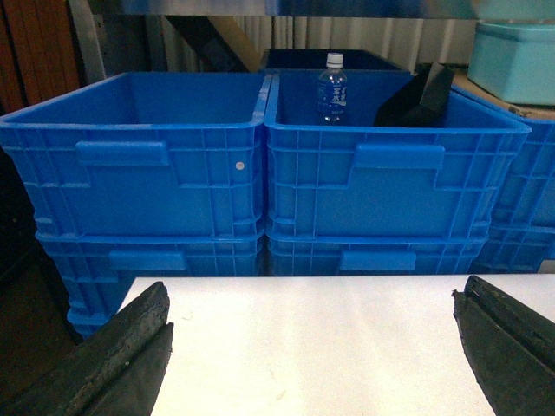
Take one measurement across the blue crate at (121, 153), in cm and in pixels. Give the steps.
Physical span ≈ 30.3 cm
Edge pixels: (8, 153), (262, 155)
Span in the image = √((262 - 8)² + (155 - 153)²) = 254 px
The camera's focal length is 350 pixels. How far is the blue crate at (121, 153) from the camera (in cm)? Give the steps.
Depth = focal length · physical span / span in the image = 350 · 30.3 / 254 = 41.8 cm
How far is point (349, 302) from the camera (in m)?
0.446
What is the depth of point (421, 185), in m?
0.437
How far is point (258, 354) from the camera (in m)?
0.379
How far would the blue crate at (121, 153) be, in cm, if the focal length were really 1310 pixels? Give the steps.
Depth = focal length · physical span / span in the image = 1310 · 30.3 / 254 = 156.3 cm
